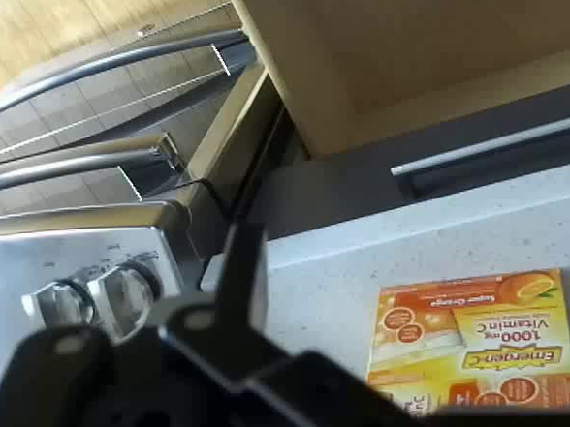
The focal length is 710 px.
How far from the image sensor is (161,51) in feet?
3.236

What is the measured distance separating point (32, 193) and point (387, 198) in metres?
0.426

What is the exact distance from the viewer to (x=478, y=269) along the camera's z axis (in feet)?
1.745

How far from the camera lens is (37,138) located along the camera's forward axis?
1.162m

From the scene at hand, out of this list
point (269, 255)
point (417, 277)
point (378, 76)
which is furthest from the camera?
point (378, 76)

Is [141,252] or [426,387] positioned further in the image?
[141,252]

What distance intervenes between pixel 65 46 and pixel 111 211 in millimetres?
965

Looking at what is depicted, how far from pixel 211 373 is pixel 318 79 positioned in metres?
0.803

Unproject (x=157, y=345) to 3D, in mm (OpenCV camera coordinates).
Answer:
(-20, 21, 117)

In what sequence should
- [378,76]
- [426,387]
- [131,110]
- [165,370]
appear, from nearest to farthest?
1. [165,370]
2. [426,387]
3. [378,76]
4. [131,110]

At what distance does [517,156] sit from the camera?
0.555 m

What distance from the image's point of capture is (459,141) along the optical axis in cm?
62.1

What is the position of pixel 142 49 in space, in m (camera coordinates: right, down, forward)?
(-0.200, -0.231, 1.001)

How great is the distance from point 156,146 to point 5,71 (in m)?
0.983

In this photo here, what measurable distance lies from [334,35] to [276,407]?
34.92 inches

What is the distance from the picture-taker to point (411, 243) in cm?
53.0

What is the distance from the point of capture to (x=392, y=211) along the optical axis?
22.22 inches

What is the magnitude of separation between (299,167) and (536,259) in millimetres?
291

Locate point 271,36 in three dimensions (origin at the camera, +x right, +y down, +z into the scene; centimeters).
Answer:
(-1.4, -19.6, 77.9)

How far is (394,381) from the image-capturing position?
48.9cm

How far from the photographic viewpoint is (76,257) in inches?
23.76

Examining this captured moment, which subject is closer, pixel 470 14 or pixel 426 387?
pixel 426 387

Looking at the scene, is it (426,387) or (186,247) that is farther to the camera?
(186,247)
